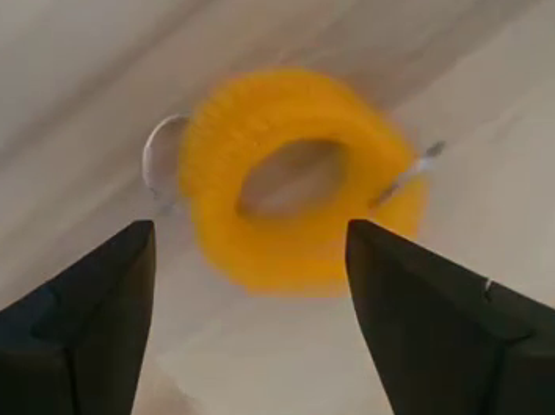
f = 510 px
fingertips to the small orange coiled spring keychain at (298, 177), full move in tool frame pls
(Unit: mm) Count right and down and forward as positive.
=> 13, -7, 23
